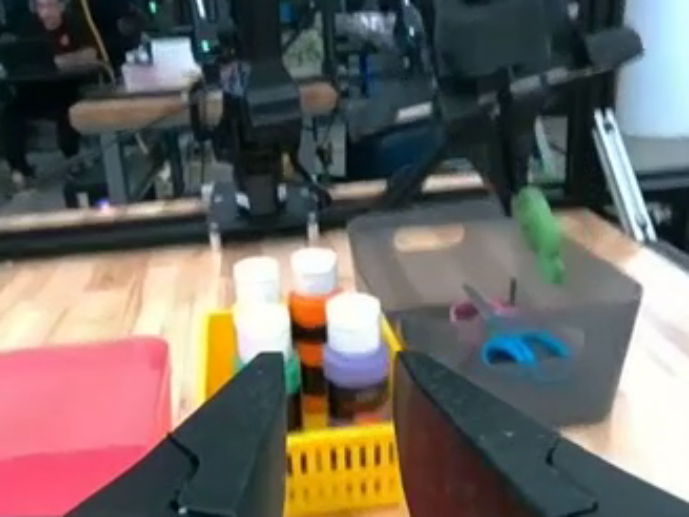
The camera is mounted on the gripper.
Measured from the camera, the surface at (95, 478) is 37.8 cm away.
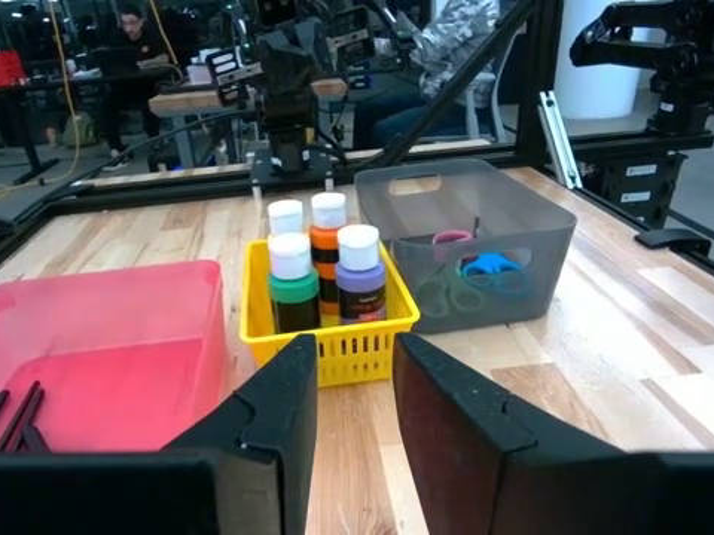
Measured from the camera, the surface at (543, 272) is 37.3 cm away.
